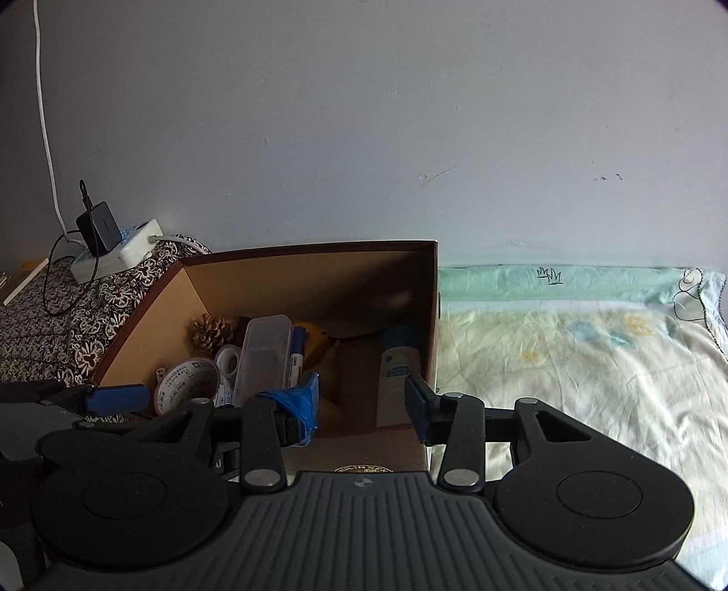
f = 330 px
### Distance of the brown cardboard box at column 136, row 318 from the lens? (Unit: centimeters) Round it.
32 centimeters.

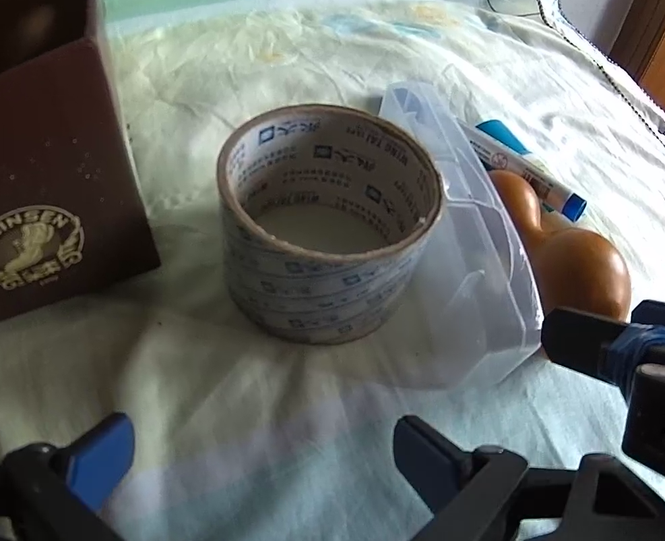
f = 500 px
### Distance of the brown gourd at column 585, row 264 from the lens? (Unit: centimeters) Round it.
18 centimeters.

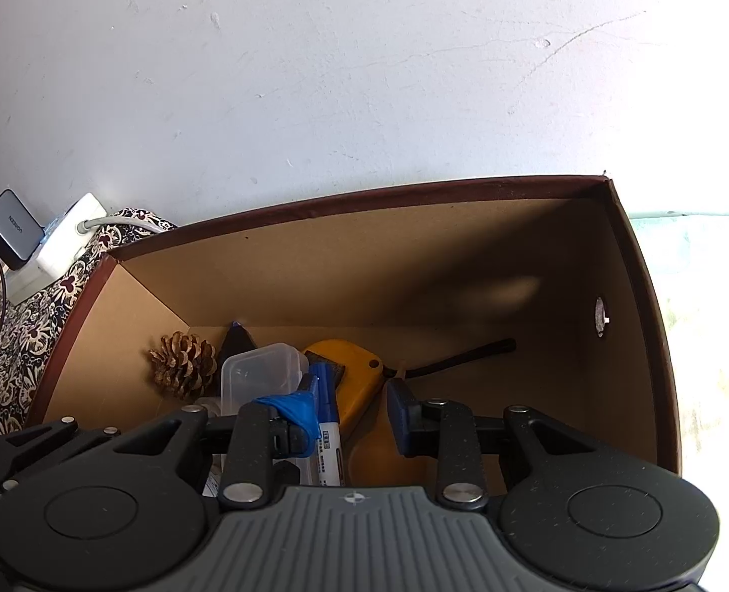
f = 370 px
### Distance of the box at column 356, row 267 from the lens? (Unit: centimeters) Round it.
21 centimeters.

